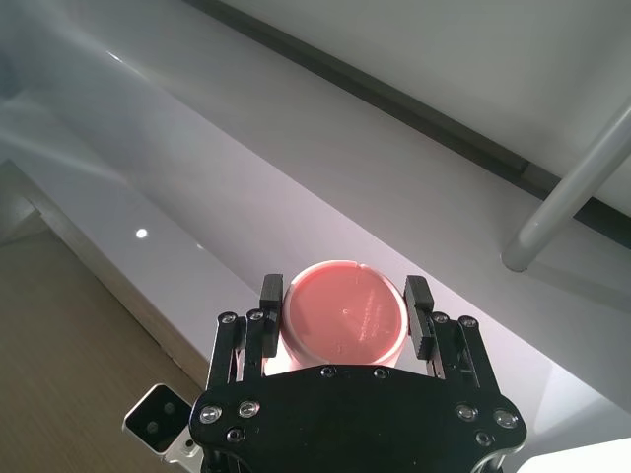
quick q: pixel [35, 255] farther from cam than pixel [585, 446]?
Yes.

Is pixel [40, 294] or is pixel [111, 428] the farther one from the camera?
Pixel [40, 294] is farther.

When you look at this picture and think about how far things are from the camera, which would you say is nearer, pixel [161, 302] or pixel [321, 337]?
That's pixel [321, 337].

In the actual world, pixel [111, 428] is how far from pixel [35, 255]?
The distance is about 62.0 cm.

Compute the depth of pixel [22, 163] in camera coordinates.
It's about 134.7 cm away.

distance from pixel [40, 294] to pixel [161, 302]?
That's roughly 36.8 cm.

